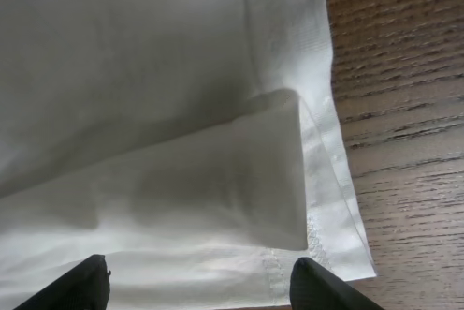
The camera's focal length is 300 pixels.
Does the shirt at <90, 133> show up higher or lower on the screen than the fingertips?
Higher
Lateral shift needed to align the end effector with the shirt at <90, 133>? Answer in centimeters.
Left by 4.3 cm
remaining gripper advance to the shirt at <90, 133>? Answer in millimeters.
About 40 mm
